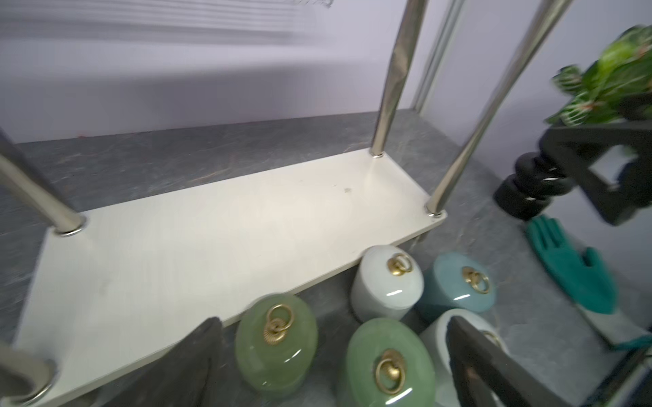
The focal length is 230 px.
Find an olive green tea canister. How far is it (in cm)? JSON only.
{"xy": [277, 329], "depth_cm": 20.6}
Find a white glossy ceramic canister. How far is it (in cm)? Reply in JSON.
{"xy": [388, 283], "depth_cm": 25.3}
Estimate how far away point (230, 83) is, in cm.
56.0
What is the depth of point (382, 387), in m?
0.180
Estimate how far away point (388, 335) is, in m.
0.211
